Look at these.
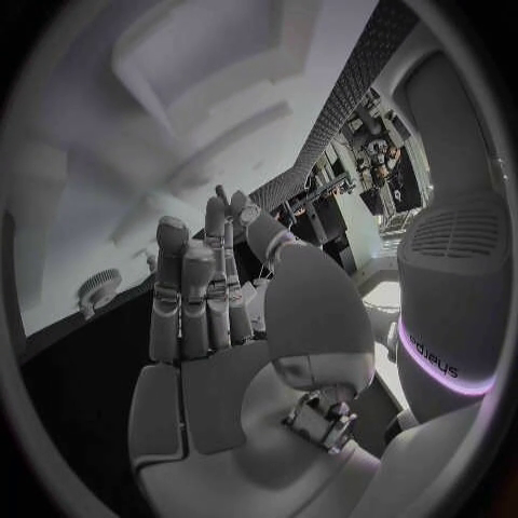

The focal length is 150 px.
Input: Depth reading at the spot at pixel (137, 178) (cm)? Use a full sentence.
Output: The distance between the lens and the spot at pixel (137, 178) is 7 centimeters.
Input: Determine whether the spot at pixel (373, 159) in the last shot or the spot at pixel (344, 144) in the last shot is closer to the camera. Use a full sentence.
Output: In the depth comparison of the spot at pixel (373, 159) in the last shot and the spot at pixel (344, 144) in the last shot, the closer one is the spot at pixel (373, 159) in the last shot.
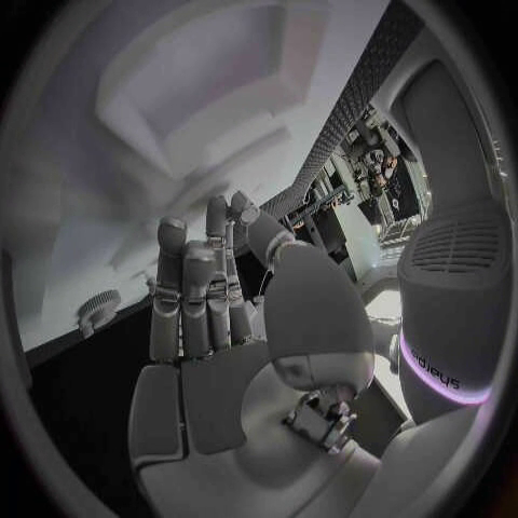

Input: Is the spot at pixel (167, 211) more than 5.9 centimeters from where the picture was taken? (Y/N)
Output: Y.
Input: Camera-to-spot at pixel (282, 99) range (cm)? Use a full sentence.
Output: Seen from the camera, the spot at pixel (282, 99) lies at a depth of 6 centimeters.
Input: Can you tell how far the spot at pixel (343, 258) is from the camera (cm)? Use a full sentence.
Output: The distance between the lens and the spot at pixel (343, 258) is 359 centimeters.
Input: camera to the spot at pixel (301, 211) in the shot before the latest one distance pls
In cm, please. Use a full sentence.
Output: Seen from the camera, the spot at pixel (301, 211) in the shot before the latest one lies at a depth of 127 centimeters.
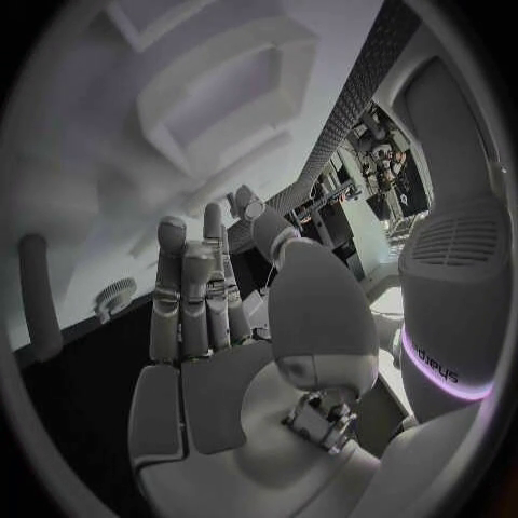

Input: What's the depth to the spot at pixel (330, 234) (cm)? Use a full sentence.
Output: Looking through the camera, the spot at pixel (330, 234) is about 126 centimeters away.
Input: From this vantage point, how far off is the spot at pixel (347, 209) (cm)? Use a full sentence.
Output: The spot at pixel (347, 209) appears at a camera distance of 308 centimeters.
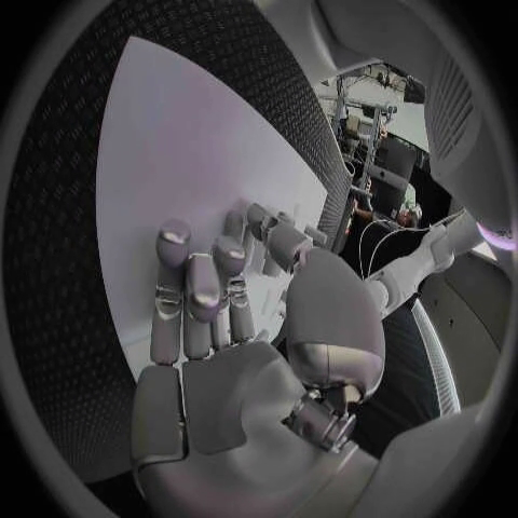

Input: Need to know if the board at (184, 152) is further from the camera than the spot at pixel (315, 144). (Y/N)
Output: N.
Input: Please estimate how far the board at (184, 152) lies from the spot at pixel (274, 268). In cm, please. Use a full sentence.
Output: The direct distance between the board at (184, 152) and the spot at pixel (274, 268) works out to 13 centimeters.
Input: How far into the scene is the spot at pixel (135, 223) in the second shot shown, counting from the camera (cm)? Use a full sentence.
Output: The spot at pixel (135, 223) in the second shot shown sits 8 centimeters from the camera.
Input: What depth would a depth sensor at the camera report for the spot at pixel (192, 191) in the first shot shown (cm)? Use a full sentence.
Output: The range from the camera to the spot at pixel (192, 191) in the first shot shown is 12 centimeters.
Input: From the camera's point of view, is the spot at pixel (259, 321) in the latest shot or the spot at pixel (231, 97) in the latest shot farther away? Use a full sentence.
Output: Seen from the camera, of the spot at pixel (231, 97) in the latest shot and the spot at pixel (259, 321) in the latest shot the further one is the spot at pixel (259, 321) in the latest shot.
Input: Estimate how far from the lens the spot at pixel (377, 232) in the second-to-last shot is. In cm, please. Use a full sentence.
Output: The distance from the camera to the spot at pixel (377, 232) in the second-to-last shot is 297 centimeters.
